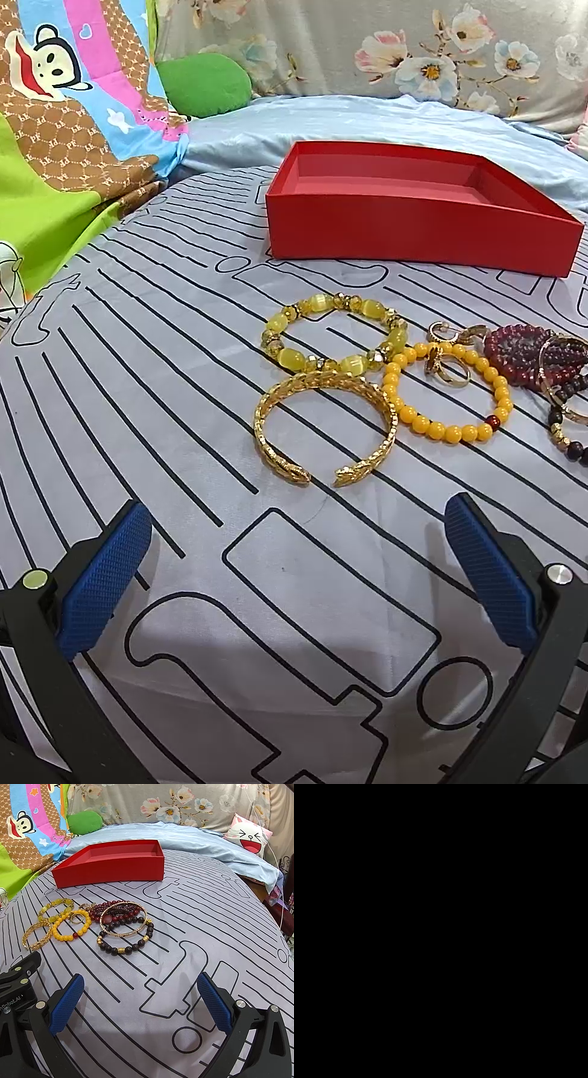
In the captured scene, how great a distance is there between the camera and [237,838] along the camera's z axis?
2.495 ft

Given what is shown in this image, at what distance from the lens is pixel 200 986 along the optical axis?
0.107m

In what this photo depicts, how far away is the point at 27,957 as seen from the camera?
102mm

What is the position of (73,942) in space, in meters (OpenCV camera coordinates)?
(-0.095, 0.014, 0.163)

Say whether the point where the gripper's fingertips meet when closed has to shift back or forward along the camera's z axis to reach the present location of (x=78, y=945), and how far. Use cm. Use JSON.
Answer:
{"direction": "forward", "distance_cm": 3.2}

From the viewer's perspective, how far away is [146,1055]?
7.9 centimetres

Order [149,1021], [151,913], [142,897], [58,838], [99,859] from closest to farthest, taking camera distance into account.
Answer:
1. [149,1021]
2. [151,913]
3. [142,897]
4. [99,859]
5. [58,838]

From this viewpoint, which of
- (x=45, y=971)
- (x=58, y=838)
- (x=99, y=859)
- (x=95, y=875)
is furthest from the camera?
(x=58, y=838)

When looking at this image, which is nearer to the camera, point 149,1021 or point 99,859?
point 149,1021

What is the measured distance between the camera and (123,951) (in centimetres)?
14.8

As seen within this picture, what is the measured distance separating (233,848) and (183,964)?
79.1 centimetres

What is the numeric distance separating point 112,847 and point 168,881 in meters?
0.284

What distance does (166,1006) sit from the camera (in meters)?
0.111

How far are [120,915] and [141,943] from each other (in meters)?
0.064

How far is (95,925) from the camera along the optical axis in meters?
0.184

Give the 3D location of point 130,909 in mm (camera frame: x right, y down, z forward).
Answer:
(-23, -31, 194)

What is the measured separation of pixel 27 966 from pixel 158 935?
0.151m

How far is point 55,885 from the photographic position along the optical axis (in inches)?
11.41

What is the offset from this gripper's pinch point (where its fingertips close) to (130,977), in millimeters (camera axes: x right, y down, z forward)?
(-12, 4, 4)

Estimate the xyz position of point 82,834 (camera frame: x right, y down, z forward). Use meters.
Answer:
(-0.527, -0.813, 0.878)

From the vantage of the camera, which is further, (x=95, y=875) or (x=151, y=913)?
(x=95, y=875)

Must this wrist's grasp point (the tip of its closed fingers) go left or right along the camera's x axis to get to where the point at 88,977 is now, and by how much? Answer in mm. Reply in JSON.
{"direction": "left", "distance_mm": 55}

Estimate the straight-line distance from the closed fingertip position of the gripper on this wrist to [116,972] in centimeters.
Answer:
2.7

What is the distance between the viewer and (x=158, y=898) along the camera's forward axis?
0.224 metres

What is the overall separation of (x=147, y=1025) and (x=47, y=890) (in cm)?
35.5

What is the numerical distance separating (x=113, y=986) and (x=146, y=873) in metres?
0.210
